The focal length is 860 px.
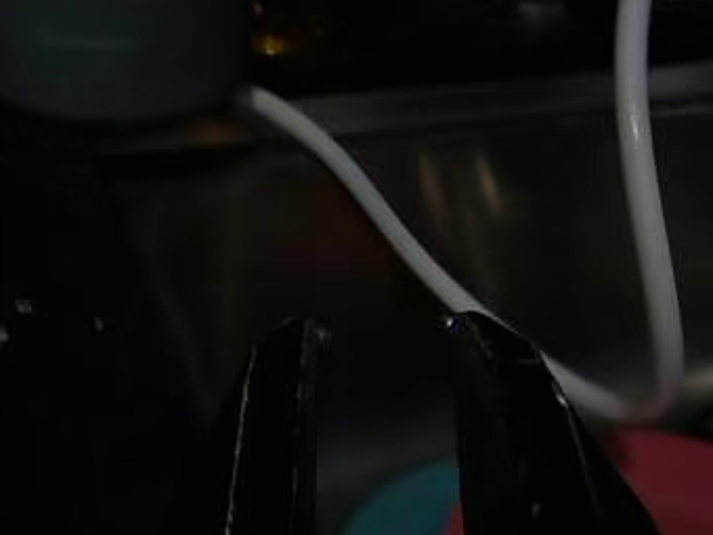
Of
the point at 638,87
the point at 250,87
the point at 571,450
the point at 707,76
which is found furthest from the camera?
the point at 707,76

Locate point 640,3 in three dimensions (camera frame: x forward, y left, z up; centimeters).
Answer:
(31.1, -10.3, 9.6)

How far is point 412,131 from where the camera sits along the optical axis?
1.336ft

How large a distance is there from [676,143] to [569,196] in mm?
69

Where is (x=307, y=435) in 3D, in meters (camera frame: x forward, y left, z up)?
(0.086, 0.005, -0.017)

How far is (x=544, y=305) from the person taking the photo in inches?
18.65

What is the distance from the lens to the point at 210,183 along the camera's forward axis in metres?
0.357

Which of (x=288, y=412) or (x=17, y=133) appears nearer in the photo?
(x=288, y=412)

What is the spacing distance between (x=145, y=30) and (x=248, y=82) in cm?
6.9

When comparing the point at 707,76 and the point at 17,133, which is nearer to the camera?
the point at 17,133

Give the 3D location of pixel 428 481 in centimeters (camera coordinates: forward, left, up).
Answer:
(39.0, -3.2, -9.6)

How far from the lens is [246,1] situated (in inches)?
13.13

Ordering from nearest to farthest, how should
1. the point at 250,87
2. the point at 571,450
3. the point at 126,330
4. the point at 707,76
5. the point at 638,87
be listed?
the point at 571,450 < the point at 126,330 < the point at 638,87 < the point at 250,87 < the point at 707,76

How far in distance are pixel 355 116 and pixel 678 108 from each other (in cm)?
18.5

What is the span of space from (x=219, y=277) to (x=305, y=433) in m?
0.267

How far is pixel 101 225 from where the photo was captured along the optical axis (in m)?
0.256

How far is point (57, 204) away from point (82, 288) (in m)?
0.051

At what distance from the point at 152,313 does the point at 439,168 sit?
8.83 inches

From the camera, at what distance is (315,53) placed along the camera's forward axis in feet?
1.348

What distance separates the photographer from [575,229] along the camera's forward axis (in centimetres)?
46.3

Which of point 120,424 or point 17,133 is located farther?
point 17,133

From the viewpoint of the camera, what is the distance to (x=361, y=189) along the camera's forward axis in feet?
1.275

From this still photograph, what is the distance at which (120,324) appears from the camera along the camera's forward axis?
21.3 centimetres
